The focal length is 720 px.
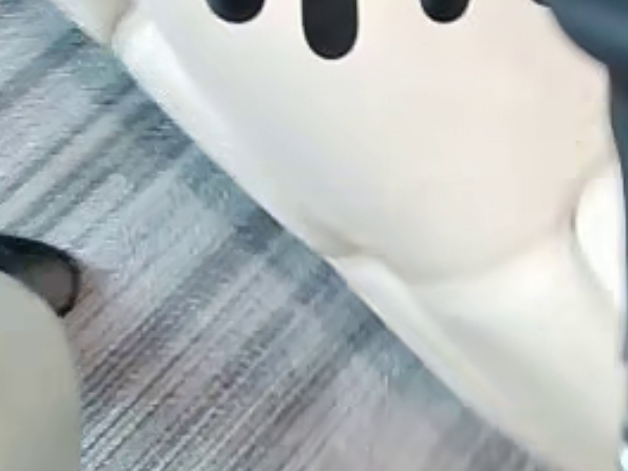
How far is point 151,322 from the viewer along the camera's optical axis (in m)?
0.594

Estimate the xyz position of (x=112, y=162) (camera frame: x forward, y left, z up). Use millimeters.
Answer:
(588, 156, 59)

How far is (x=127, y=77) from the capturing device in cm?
58.9

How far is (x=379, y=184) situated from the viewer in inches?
12.44

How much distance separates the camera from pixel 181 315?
0.599 m

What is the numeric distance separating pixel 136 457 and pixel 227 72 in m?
0.358

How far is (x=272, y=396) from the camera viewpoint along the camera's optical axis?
24.28 inches

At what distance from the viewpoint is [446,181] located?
289 mm

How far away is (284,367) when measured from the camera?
0.619 m

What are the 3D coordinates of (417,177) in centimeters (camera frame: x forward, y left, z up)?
(29.5, -4.4, 2.4)

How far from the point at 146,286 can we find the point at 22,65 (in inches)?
7.66

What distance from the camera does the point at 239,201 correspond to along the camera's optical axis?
61.0 cm

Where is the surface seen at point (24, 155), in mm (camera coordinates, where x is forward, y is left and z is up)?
(574, 216, 63)

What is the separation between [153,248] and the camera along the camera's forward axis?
0.595 metres
